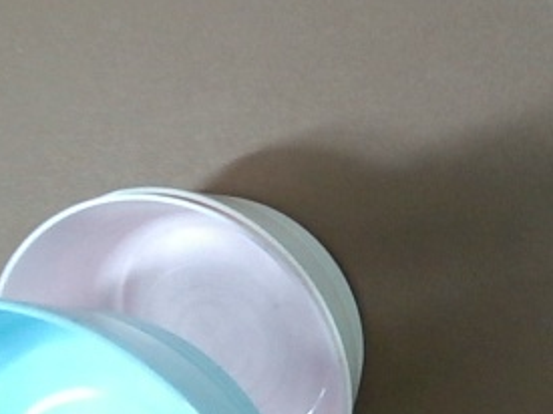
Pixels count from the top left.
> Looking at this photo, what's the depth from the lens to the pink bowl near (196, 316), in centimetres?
25.6 centimetres.
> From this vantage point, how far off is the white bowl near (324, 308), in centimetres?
22.7 centimetres.
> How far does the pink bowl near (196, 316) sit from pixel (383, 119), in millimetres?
88 millimetres.
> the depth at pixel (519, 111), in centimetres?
22.8 centimetres.
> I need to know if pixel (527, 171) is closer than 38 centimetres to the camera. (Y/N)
Y.
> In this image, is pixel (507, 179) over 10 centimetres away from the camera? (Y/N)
Y.
